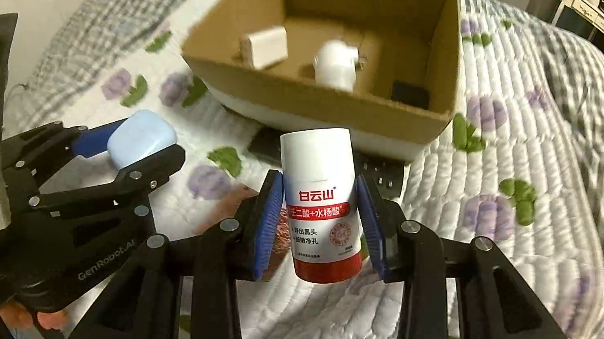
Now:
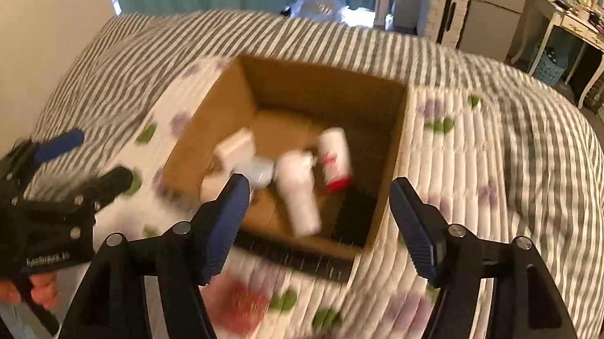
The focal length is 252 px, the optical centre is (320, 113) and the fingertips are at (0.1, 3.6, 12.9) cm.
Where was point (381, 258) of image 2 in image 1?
[436, 165]
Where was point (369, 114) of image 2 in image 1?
[411, 15]
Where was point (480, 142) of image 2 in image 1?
[520, 55]
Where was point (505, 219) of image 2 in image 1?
[559, 120]
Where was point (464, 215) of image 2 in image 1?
[519, 115]
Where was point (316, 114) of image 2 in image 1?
[351, 21]
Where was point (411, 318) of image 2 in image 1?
[493, 221]
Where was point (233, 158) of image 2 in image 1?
[263, 51]
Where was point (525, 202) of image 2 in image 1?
[573, 109]
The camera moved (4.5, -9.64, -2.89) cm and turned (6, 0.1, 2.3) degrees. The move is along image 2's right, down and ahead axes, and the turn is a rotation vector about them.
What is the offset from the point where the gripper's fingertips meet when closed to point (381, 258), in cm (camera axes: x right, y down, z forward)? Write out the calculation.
In image 1: (436, 165)
Lens distortion: too large to triangulate
Estimated depth ≈ 24.3 cm
Right of the camera ≈ 6.9 cm
Down from the camera ≈ 16.3 cm
Offset = (right, down, depth) − fingertips = (6.9, 16.3, 24.3) − (0.1, 3.6, 12.9) = (6.8, 12.7, 11.4) cm
Between the fingers? no
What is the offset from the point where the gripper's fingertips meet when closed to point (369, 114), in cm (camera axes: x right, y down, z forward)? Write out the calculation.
In image 1: (411, 15)
Lens distortion: too large to triangulate
Estimated depth ≈ 33.2 cm
Right of the camera ≈ 6.6 cm
Down from the camera ≈ 0.2 cm
Offset = (right, down, depth) − fingertips = (6.6, 0.2, 33.2) − (0.1, 3.6, 12.9) = (6.5, -3.4, 20.3) cm
Between the fingers? no
